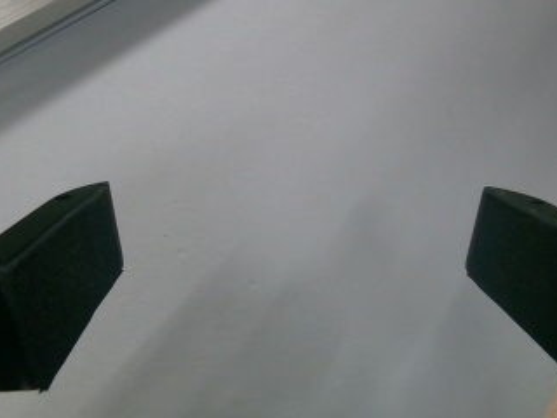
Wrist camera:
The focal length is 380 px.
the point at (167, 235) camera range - 141mm
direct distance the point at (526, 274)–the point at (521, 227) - 10mm
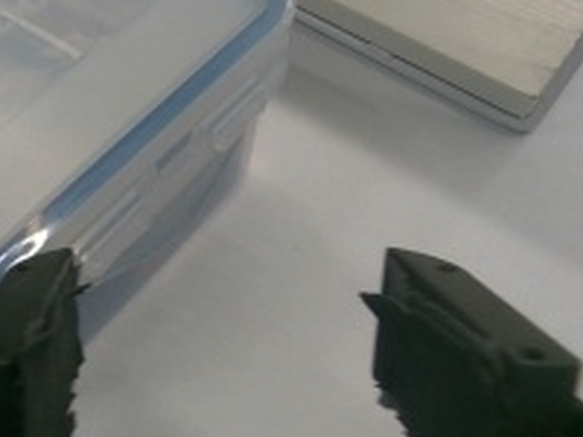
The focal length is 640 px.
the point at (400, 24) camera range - 243mm
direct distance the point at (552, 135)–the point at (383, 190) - 68mm
